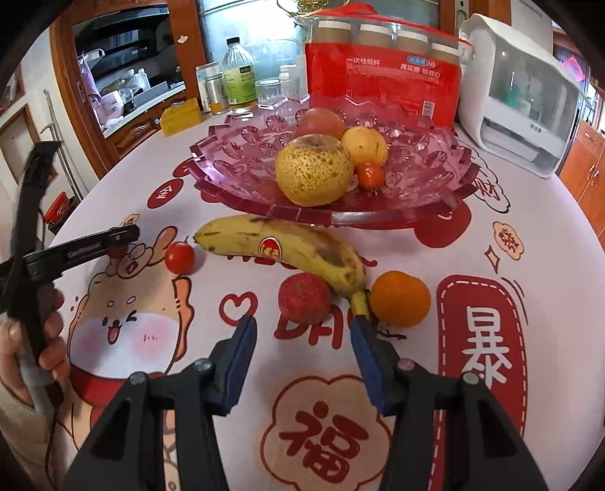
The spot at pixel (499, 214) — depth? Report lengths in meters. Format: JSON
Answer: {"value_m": 0.208}
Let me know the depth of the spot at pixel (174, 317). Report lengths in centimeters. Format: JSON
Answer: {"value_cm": 16.0}
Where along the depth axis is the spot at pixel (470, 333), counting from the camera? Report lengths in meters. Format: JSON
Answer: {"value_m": 0.135}
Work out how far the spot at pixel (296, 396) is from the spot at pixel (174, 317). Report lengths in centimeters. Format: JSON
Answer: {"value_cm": 11.1}
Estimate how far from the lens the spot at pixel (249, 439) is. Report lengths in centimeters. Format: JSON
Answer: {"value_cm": 10.8}
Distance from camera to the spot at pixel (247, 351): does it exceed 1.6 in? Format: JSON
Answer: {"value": true}
